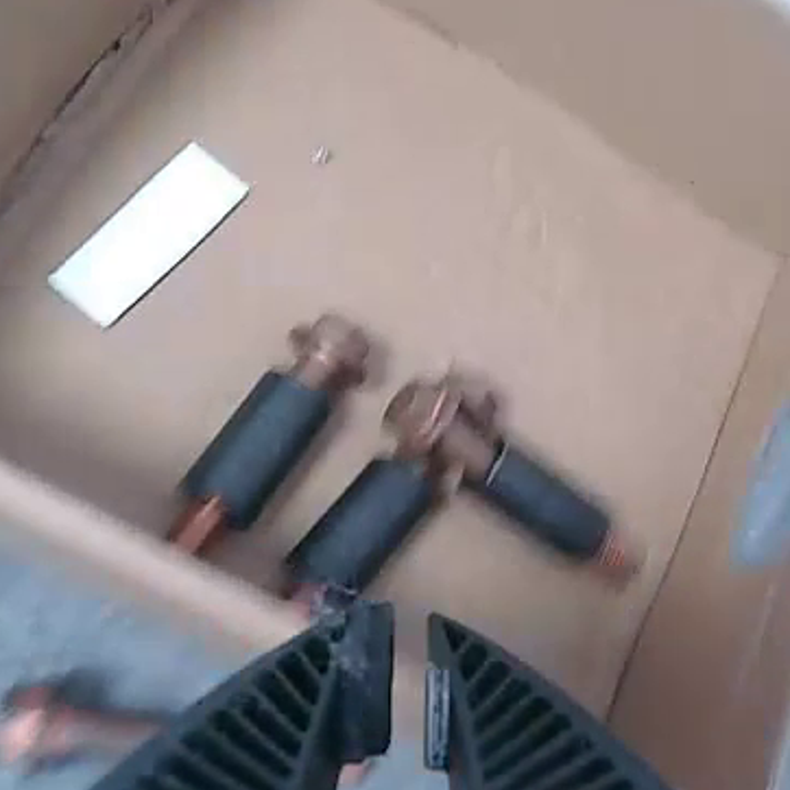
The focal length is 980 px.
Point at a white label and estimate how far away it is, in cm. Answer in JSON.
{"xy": [190, 197], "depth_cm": 23.8}
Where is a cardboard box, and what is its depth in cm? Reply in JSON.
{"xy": [612, 188], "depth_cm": 28.1}
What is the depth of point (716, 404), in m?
0.273
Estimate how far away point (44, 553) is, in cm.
18.8
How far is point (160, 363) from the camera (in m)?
0.228
